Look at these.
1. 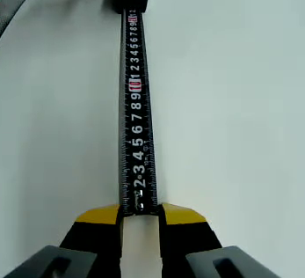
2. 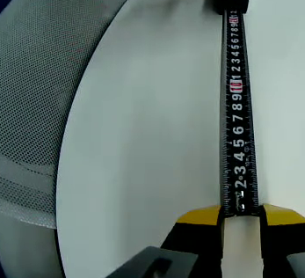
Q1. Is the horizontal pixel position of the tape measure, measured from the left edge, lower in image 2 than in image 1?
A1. no

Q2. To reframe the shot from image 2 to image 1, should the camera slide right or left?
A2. right

